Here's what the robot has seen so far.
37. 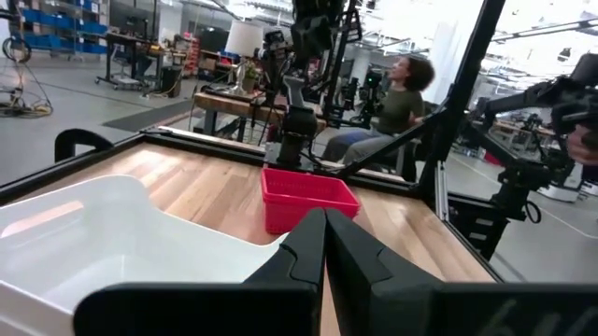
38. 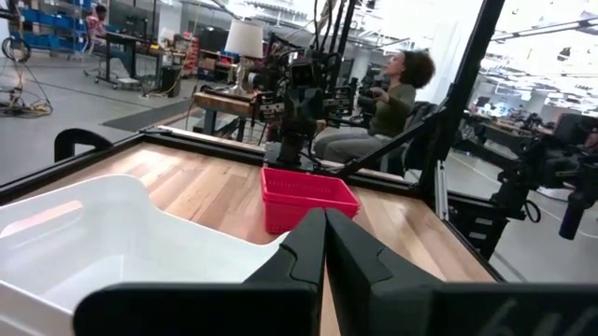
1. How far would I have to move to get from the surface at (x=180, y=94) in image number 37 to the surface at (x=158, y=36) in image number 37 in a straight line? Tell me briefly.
I'd say 0.96 m.
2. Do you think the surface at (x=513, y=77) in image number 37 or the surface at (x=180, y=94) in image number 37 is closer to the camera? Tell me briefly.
It looks like the surface at (x=513, y=77) in image number 37 is nearer.
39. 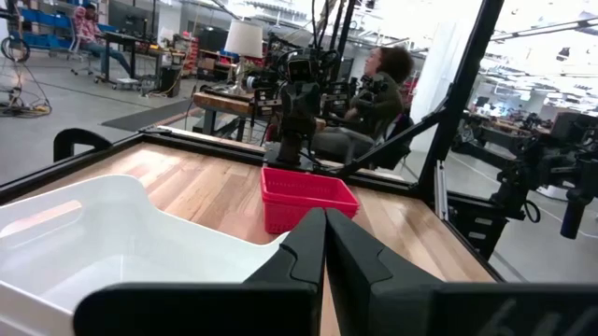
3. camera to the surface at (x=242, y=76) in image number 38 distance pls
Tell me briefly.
Its depth is about 2.06 m.
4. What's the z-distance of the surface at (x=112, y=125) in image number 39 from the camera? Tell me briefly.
Close to 3.38 m.
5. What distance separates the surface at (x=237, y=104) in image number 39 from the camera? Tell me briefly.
Its depth is about 1.69 m.
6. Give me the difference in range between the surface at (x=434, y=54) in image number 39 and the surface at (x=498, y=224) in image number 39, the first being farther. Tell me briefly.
Looks like 3.42 m.
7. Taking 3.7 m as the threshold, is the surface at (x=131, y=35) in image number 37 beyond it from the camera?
Yes.
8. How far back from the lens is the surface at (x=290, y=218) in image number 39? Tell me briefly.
It's roughly 0.47 m from the lens.
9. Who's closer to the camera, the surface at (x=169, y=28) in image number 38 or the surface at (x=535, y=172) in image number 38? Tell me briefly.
That's the surface at (x=535, y=172) in image number 38.
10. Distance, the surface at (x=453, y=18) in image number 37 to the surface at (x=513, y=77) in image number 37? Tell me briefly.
That's roughly 1.21 m.
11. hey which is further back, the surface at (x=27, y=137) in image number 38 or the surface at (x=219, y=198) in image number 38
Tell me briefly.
The surface at (x=27, y=137) in image number 38 lies farther out.
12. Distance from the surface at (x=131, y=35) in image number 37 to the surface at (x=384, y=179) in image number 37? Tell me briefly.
Best guess: 5.60 m.
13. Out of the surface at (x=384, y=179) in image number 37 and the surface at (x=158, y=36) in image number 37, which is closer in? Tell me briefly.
That's the surface at (x=384, y=179) in image number 37.
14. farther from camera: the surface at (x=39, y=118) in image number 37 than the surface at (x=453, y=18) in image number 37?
No.
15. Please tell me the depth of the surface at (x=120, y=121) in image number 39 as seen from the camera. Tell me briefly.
It's roughly 3.53 m from the lens.
